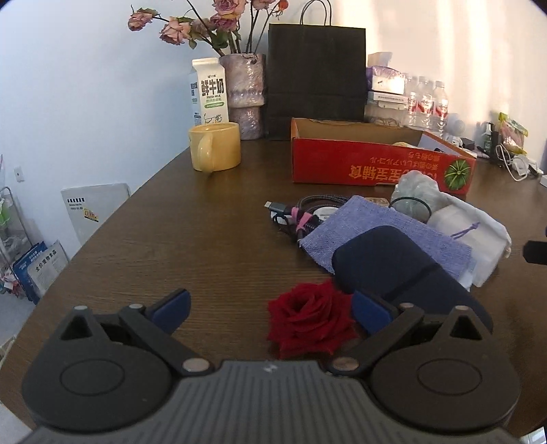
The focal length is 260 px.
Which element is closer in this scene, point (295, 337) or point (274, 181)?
point (295, 337)

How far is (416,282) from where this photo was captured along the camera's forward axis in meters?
0.155

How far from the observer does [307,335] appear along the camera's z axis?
0.138 meters

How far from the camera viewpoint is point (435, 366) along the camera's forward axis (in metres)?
0.050

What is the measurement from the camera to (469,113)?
2.116 ft

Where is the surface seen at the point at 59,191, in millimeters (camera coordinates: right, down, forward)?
(-1014, -172, 896)

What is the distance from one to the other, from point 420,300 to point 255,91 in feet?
2.020

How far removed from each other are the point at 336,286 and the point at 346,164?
0.220 metres

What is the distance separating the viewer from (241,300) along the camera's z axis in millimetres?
197

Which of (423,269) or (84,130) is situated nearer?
(423,269)

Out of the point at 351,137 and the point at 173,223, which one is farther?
the point at 351,137

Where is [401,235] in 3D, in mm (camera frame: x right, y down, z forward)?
(111, 6, 199)

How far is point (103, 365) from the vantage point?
0.049m

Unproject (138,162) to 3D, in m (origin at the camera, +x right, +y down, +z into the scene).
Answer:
(-0.486, -0.238, 0.821)

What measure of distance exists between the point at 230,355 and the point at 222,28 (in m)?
0.632

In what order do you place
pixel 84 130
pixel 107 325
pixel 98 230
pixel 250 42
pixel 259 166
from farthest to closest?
pixel 84 130
pixel 250 42
pixel 259 166
pixel 98 230
pixel 107 325

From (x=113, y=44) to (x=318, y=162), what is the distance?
33.41 inches

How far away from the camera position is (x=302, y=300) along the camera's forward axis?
153 mm

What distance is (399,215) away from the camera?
234 millimetres

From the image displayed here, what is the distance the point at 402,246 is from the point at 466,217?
97 millimetres

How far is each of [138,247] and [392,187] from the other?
1.229ft

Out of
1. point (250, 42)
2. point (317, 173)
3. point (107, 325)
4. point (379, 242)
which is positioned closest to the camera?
point (107, 325)

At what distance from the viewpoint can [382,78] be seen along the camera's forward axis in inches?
20.66
